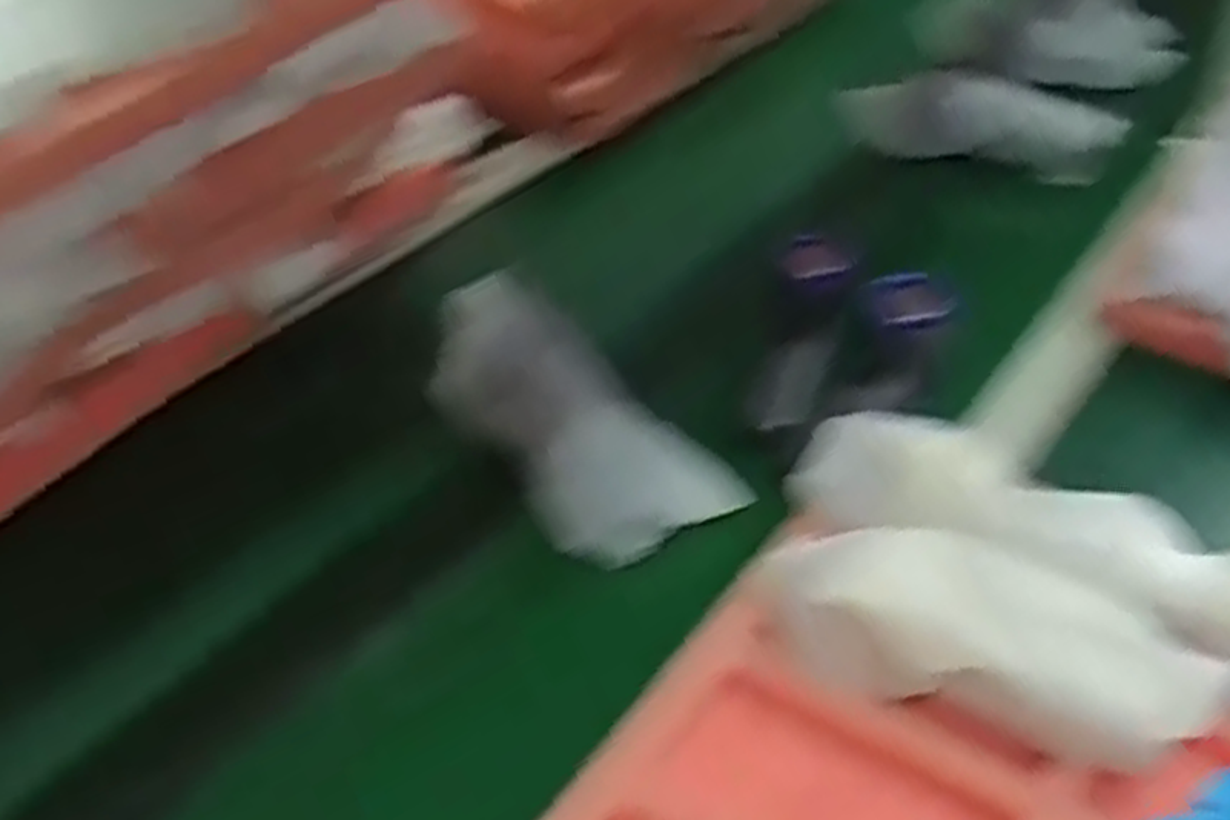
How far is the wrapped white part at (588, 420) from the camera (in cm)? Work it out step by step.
Opposite edges: (446, 294), (693, 525)
True size ≈ 18.2 cm
Size in the image = sqrt((693 - 446)^2 + (525 - 294)^2) = 338 px
Focal length ≈ 1170 px
Depth = focal length * true size / size in the image = 1170 * 18.2 / 338 = 63.0 cm
